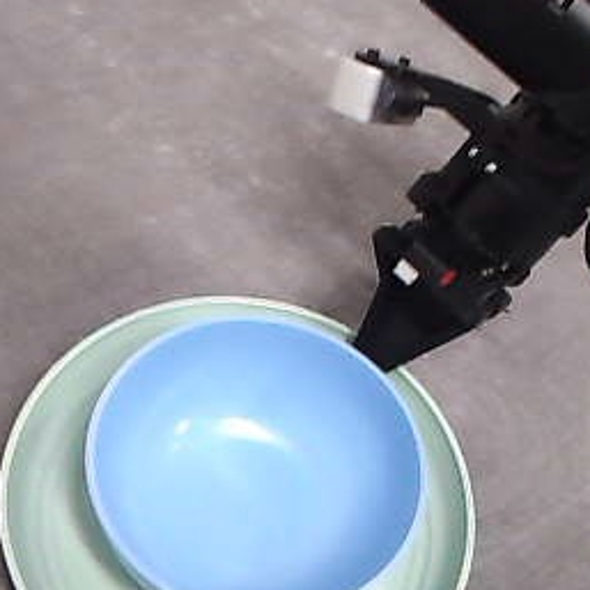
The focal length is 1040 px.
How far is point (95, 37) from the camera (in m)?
0.697
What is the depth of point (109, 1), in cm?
73.0
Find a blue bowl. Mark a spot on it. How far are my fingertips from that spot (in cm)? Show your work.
Where the fingertips would meet: at (347, 557), depth ≈ 12.3 cm
Blue bowl: at (253, 453), depth ≈ 49.3 cm
Forward = object depth - fingertip depth = 49.3 - 12.3 = 37.0 cm
Right of the fingertips ≈ -4.1 cm
Down from the fingertips ≈ 4.0 cm
Total distance = sqrt(forward^2 + right^2 + down^2) = sqrt(37.0^2 + (-4.1)^2 + 4.0^2) = 37.4 cm
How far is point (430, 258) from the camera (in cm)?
47.1
